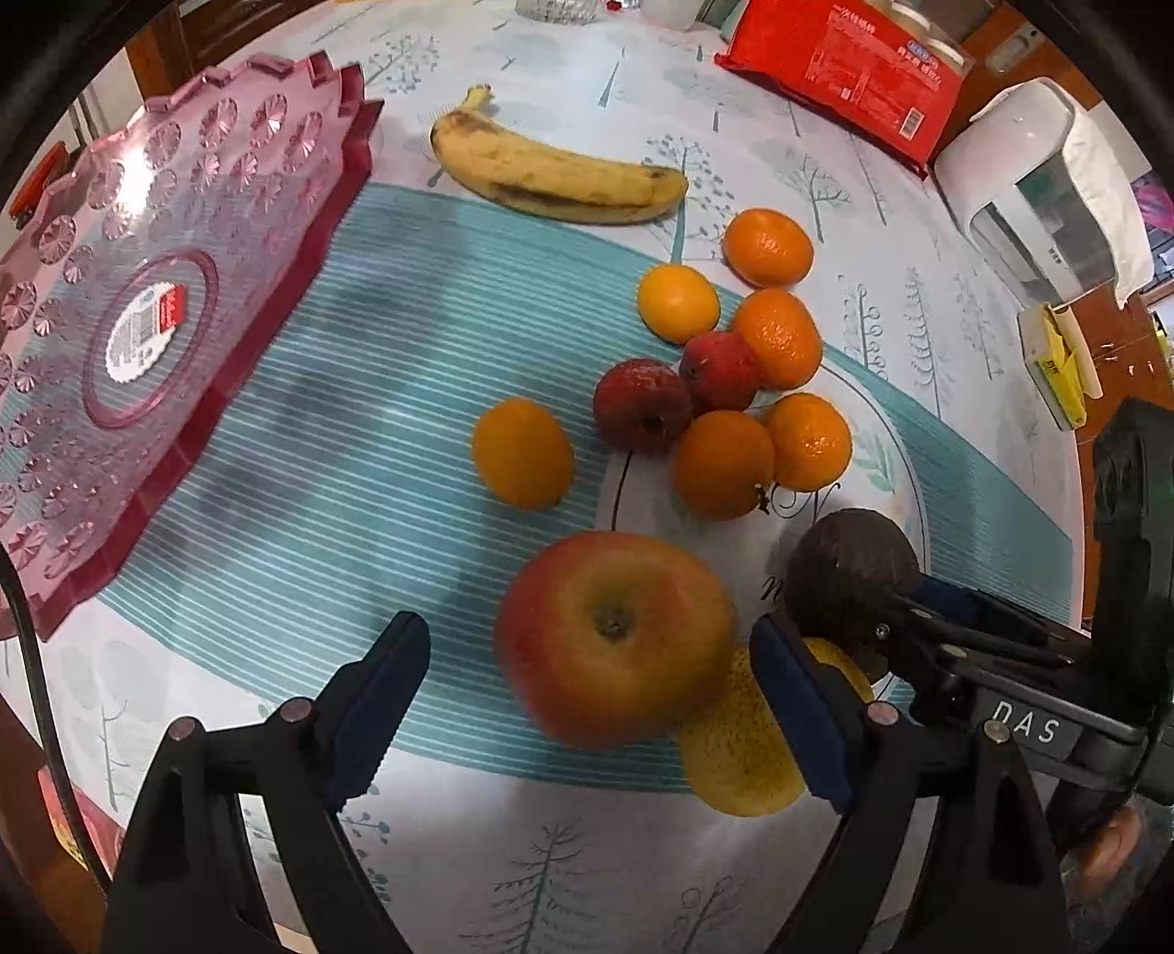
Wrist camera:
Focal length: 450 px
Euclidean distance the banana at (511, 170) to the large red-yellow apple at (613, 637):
18.6 cm.
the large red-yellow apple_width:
6.2 cm.
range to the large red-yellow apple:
10.9 cm.
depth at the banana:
15.6 cm.
